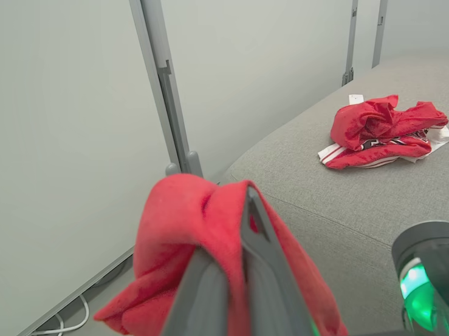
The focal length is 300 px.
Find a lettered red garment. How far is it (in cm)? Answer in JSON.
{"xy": [378, 132], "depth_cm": 46.0}
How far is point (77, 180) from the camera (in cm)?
61.4
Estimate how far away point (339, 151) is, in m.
0.503
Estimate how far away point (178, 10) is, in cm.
68.1
